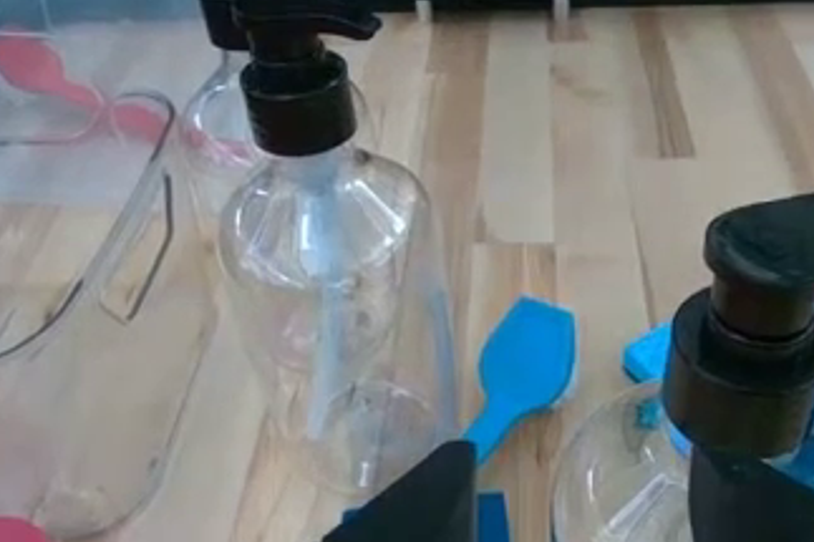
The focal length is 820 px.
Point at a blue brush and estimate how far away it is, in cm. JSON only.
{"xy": [527, 354], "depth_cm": 33.6}
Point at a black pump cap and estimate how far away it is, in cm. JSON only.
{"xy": [752, 344], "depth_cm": 14.1}
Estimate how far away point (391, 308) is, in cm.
27.9
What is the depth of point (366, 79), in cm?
55.2
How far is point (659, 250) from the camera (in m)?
0.418
